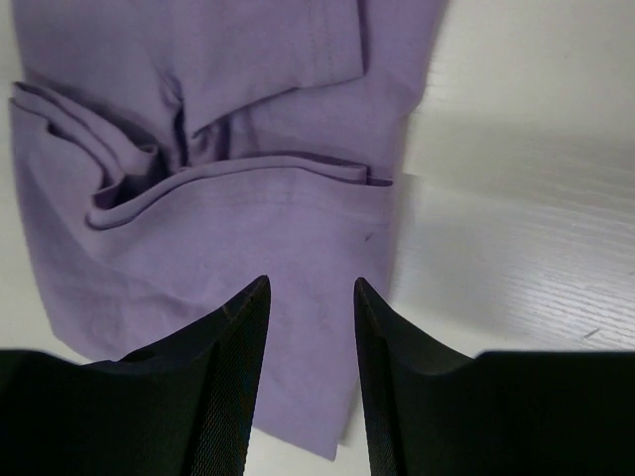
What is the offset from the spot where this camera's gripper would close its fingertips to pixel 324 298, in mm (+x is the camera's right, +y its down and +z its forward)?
(5, 17, 69)

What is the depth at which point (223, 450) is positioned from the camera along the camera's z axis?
86 mm

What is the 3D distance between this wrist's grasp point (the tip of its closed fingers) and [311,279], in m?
0.067

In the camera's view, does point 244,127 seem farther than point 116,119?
No

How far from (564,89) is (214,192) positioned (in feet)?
0.540

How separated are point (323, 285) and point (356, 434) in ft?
0.389

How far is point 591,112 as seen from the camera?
15.1 cm

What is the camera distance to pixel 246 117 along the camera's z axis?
0.625 feet

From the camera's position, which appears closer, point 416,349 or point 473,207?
point 416,349

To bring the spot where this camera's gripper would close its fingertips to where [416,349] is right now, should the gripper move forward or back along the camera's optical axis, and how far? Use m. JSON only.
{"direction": "back", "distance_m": 0.069}

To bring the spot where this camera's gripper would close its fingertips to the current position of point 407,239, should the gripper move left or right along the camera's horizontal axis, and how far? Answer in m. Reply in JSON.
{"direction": "right", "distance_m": 0.047}

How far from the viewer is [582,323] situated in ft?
0.600

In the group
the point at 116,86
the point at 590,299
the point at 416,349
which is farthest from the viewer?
the point at 116,86

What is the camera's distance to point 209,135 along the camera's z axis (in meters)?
0.193

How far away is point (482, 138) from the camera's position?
0.550ft

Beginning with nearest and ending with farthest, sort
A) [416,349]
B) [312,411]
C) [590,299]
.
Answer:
[416,349], [590,299], [312,411]

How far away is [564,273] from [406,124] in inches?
3.92

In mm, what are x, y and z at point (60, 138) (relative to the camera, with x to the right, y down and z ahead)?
(-152, -55, 220)

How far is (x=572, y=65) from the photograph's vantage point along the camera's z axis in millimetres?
147

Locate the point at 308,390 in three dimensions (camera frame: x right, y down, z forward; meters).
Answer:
(-0.012, 0.100, 0.251)

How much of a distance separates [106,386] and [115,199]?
193mm

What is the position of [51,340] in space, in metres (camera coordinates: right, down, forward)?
(-0.249, 0.095, 0.348)

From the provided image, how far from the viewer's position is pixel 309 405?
25.5cm

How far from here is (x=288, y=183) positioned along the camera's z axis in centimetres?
19.4

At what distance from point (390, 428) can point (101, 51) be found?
0.238 metres

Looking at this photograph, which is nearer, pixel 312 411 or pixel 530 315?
pixel 530 315

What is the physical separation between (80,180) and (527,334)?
260mm
